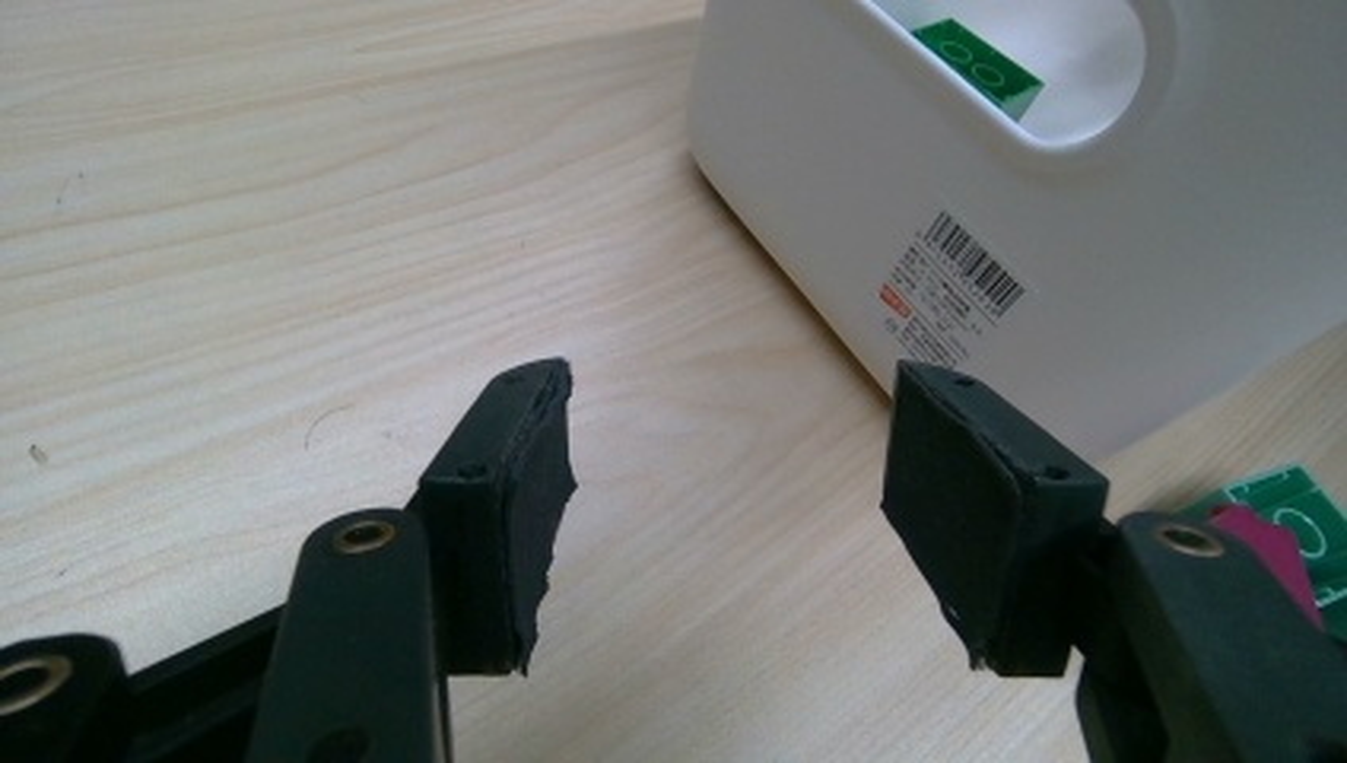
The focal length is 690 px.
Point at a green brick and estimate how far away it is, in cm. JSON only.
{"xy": [1002, 81], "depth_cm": 25.2}
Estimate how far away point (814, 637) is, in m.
0.155
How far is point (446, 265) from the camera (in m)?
0.193
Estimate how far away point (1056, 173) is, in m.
0.121
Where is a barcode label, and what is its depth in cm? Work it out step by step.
Location: (983, 274)
Endpoints: (932, 224), (1013, 305)
Apparent size = sqrt((1013 - 932)**2 + (305 - 224)**2) = 115 px
True size ~ 2.4 cm
Depth = focal length * true size / apparent size = 690 * 2.4 / 115 = 14.4 cm
